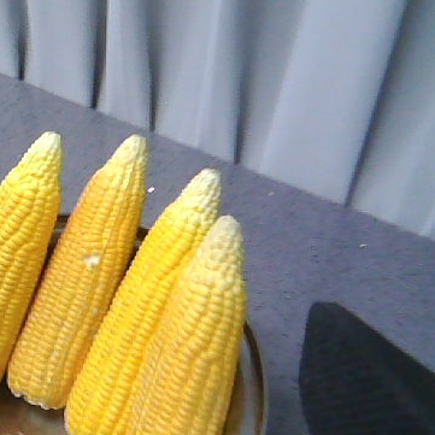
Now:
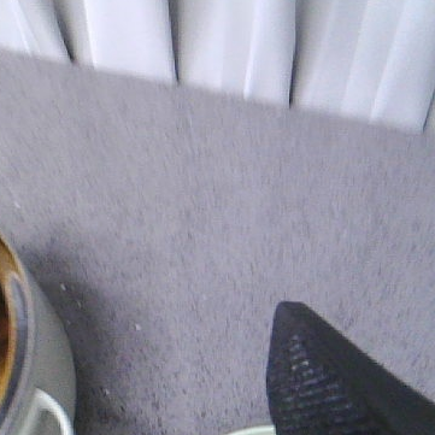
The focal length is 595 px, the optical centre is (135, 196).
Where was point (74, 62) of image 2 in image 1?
[239, 159]
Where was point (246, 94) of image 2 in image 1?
[422, 228]
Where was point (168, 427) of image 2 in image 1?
out of view
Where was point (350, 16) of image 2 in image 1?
out of view
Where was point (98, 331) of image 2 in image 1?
hidden
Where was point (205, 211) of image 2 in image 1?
hidden
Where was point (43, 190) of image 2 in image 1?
hidden
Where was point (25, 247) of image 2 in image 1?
hidden
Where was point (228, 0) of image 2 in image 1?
[432, 130]
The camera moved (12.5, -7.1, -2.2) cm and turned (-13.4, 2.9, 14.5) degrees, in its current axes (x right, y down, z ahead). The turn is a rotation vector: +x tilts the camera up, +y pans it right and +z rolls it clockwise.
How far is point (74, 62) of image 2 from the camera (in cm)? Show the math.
Match in image 1: (239, 159)
Lens distortion: small
With the camera's turn undone = (239, 159) rotated by (13.4, -2.9, -14.5) degrees = (182, -6)
Parallax in x = 182 - 74 = 108 px
Pixels from centre = 182 - 135 = 47 px
Depth = (focal length * move right - pixels from centre * move ahead) / parallax = (595 * 12.5 - 47 * (-2.2)) / 108 = (7437.5 - (-103.4)) / 108 = 7540.9 / 108 = 69.8 cm
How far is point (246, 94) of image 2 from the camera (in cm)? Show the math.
Match in image 1: (422, 228)
Lens distortion: small
With the camera's turn undone = (422, 228) rotated by (13.4, -2.9, -14.5) degrees = (375, 20)
Parallax in x = 375 - 246 = 129 px
Pixels from centre = 375 - 135 = 240 px
Depth = (focal length * move right - pixels from centre * move ahead) / parallax = (595 * 12.5 - 240 * (-2.2)) / 129 = (7437.5 - (-528)) / 129 = 7965.5 / 129 = 61.7 cm
